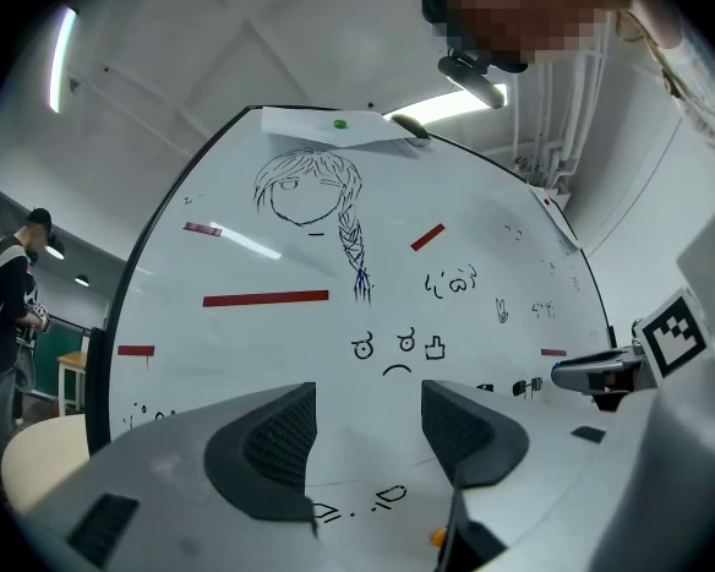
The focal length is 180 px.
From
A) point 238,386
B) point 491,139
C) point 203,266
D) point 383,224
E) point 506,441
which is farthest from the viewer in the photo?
point 491,139

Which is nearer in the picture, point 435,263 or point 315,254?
point 315,254

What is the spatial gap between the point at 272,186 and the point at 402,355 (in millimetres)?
269

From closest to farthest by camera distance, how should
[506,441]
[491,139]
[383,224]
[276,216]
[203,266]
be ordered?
[506,441] < [203,266] < [276,216] < [383,224] < [491,139]

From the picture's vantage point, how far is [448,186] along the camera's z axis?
1.030ft

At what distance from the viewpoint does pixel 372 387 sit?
0.510 ft

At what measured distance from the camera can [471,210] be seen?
11.77 inches

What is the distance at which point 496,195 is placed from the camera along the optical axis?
35.8cm

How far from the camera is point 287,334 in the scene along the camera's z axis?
16.1cm

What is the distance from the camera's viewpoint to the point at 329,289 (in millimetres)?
186

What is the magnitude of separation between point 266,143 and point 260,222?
0.654ft

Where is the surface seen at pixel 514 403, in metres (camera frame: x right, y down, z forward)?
(0.061, 0.046, 0.050)

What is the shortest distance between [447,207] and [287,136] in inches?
12.81

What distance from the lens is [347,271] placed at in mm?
198

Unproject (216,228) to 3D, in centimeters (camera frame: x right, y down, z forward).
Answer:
(-17.0, -7.0, 19.1)

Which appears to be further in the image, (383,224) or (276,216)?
(383,224)

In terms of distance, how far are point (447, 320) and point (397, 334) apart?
67mm

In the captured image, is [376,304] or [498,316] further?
[498,316]

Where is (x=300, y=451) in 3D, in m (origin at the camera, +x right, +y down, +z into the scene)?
(-0.028, 0.078, 0.068)

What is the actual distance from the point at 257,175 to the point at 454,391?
0.329 metres

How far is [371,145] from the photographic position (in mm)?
322

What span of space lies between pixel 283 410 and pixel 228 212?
24.1 centimetres

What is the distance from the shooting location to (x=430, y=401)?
0.258 feet
